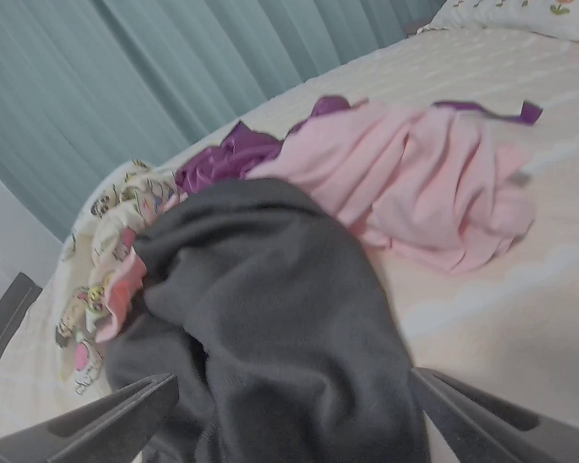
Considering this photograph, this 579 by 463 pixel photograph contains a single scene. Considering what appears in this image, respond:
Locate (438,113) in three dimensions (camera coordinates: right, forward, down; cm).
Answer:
(8.1, 12.0, -6.5)

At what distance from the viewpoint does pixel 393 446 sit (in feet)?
0.235

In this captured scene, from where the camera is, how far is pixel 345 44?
3.454 ft

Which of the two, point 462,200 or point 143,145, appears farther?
point 143,145

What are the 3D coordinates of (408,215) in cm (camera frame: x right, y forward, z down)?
(6.1, 12.2, -0.9)

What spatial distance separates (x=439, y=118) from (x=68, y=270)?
0.971ft

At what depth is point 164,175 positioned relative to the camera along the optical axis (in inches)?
11.16

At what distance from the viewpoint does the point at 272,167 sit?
17.9 centimetres

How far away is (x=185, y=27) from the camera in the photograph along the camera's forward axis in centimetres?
97.3

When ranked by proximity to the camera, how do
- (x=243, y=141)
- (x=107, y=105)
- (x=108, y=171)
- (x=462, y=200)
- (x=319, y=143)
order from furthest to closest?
(x=108, y=171) > (x=107, y=105) > (x=243, y=141) > (x=319, y=143) > (x=462, y=200)

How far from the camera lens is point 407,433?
0.073 m

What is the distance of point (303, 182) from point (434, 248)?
0.290 feet

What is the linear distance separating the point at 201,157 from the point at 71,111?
1685 millimetres

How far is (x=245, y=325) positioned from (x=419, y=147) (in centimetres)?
12.4

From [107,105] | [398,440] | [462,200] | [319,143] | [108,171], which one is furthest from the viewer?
[108,171]

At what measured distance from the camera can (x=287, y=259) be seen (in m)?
0.123

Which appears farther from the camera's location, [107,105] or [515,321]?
[107,105]

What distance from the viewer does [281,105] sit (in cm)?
68.6

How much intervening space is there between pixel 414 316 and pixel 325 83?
2.360ft

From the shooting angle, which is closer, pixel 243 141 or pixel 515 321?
pixel 515 321

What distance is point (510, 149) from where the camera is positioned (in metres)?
0.125

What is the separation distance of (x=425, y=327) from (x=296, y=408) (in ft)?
0.232

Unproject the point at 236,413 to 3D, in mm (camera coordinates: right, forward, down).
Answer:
(-23, 93, 79)
